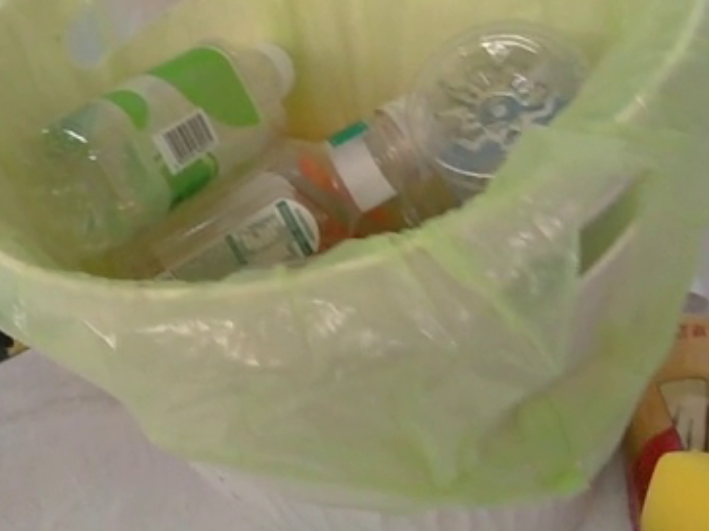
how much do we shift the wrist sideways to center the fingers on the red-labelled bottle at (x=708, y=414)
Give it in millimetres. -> 212 millimeters right
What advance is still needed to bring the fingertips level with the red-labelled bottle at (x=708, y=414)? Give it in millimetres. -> 208 millimeters
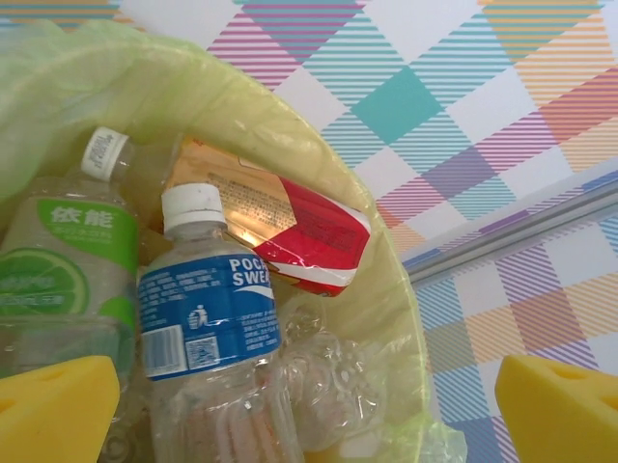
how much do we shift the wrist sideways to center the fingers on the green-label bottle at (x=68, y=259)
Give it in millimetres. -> 100 millimeters left
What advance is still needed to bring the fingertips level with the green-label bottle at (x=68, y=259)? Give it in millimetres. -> 69 millimeters
